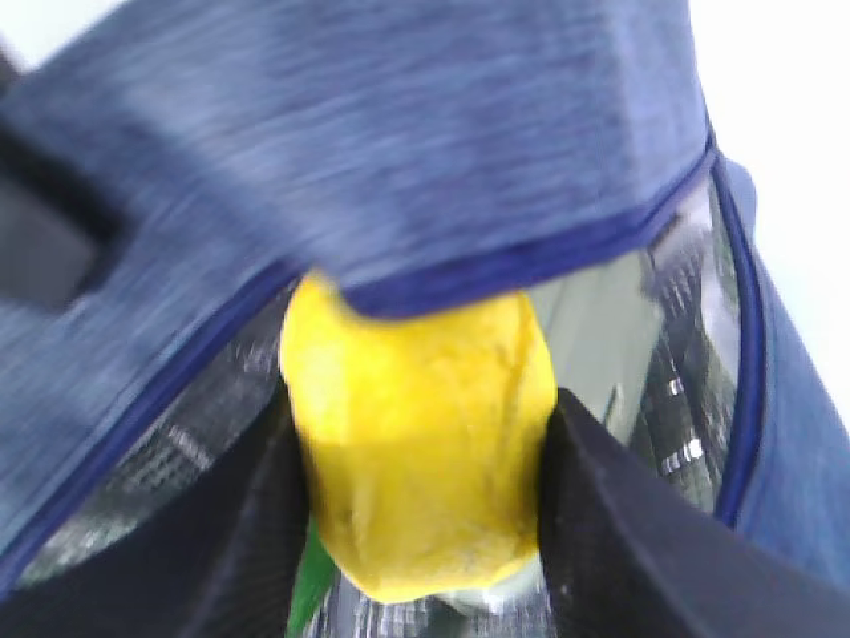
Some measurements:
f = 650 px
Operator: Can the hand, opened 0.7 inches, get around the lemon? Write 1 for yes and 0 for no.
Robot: 0
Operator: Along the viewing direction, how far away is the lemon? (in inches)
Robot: 3.8 inches
